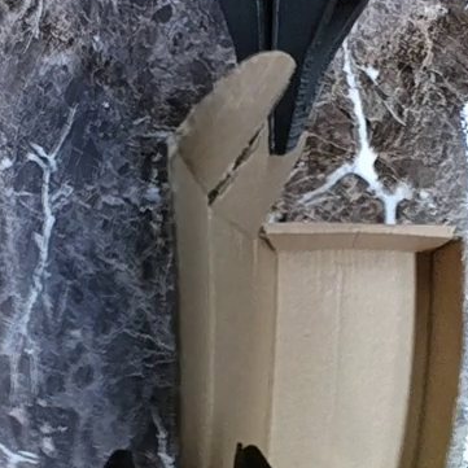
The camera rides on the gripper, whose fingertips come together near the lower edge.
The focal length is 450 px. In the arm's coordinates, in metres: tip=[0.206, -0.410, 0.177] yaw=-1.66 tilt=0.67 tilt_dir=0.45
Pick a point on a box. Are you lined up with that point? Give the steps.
Box: pixel (320, 329)
Where the gripper would land if lowered vertically: (288, 366)
Error right in the image ≈ 0.017 m
Error up in the image ≈ 0.020 m
Image right, in the arm's axes = (cos(yaw), sin(yaw)) = (cos(-1.66), sin(-1.66)) = (-0.089, -0.996)
Image up, in the arm's axes = (-sin(yaw), cos(yaw)) = (0.996, -0.089)
Move = error right × image right + error up × image up = 0.017 × (-0.089, -0.996) + 0.020 × (0.996, -0.089) = (0.018, -0.019) m
New position = tip + move = (0.206, -0.410) + (0.018, -0.019) = (0.224, -0.429) m
Length of the move = √(0.018² + (-0.019)²) = 0.026 m
Lined up (within 0.02 m)? 0.026 ≥ 0.02, so no
